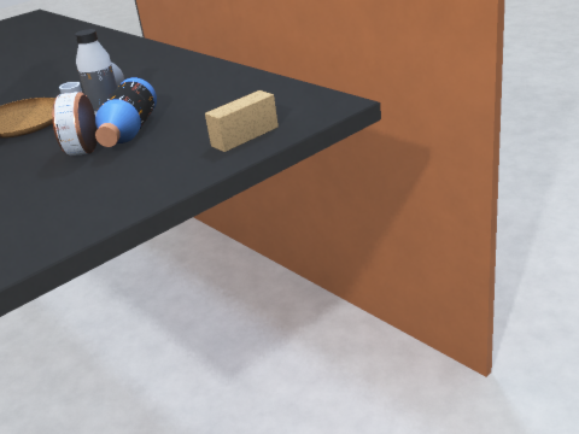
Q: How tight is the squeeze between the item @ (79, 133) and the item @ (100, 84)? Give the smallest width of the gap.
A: around 69 mm
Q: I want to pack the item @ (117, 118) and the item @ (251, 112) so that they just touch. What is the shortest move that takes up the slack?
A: around 111 mm
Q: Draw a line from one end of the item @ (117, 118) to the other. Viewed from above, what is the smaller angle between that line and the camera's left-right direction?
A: around 84°
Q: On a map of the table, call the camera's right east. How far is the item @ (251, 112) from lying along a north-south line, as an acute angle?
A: around 52°
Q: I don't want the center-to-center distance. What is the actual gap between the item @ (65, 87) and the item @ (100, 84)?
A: around 99 mm
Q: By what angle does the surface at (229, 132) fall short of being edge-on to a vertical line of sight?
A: around 0°
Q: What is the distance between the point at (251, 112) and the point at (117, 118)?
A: around 185 mm
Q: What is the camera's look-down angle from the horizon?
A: around 31°
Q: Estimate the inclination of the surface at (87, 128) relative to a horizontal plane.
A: around 90°
